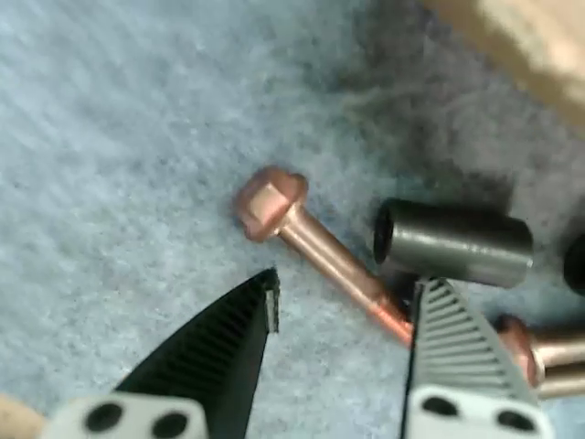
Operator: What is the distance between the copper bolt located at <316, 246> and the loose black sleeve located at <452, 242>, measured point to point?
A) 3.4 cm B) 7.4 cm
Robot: A
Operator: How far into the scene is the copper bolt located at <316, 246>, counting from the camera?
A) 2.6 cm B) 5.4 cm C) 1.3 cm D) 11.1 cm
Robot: D
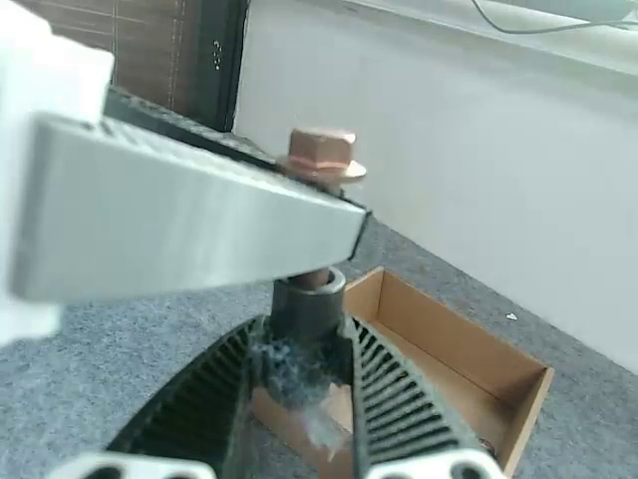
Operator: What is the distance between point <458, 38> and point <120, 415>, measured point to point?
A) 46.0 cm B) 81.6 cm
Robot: A
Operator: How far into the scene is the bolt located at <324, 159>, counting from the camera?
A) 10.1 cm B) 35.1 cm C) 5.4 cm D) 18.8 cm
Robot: A
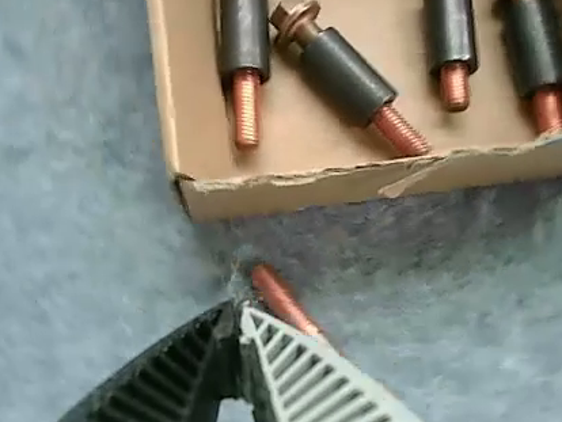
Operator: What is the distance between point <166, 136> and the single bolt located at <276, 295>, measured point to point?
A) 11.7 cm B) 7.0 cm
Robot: B
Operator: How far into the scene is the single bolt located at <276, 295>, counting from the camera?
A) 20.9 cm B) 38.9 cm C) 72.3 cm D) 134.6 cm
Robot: A
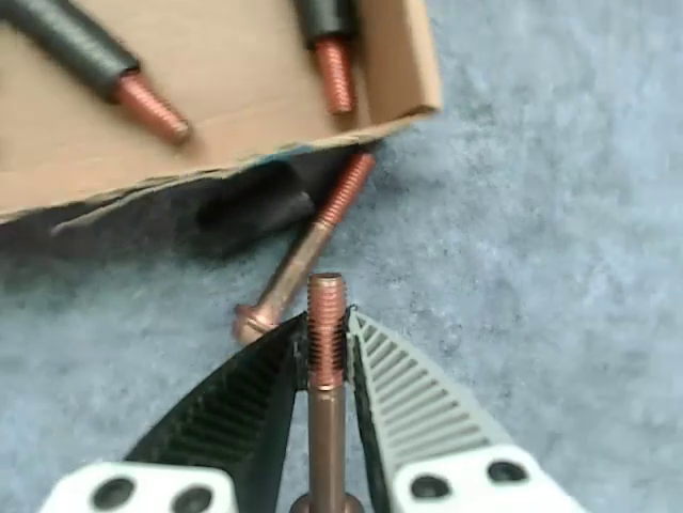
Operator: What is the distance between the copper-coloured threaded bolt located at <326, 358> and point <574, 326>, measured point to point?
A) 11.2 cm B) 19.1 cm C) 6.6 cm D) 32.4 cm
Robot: A
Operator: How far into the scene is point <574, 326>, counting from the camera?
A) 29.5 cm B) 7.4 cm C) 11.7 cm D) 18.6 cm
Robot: D
